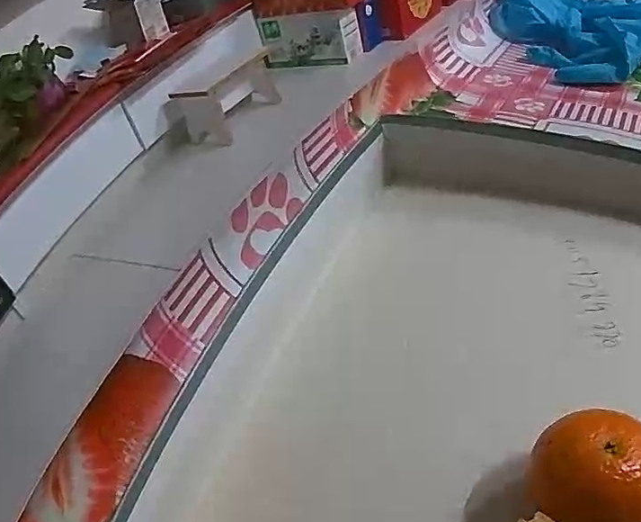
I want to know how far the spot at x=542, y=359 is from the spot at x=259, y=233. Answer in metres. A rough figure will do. 0.13 meters
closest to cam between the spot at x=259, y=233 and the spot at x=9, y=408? the spot at x=259, y=233
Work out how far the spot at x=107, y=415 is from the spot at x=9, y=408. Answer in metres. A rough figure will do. 1.13 meters
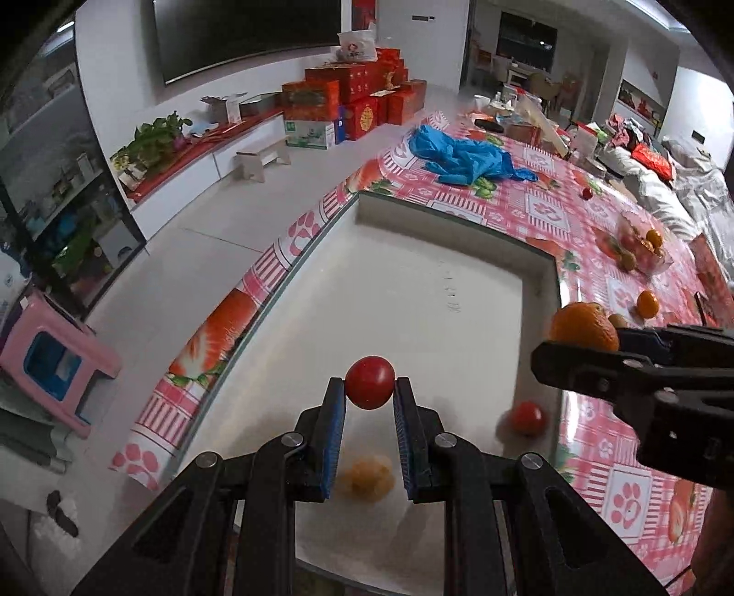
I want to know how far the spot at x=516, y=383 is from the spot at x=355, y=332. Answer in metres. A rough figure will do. 0.13 meters
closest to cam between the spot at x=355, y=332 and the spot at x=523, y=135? the spot at x=355, y=332
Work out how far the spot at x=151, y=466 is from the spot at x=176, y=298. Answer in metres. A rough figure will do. 1.00 meters
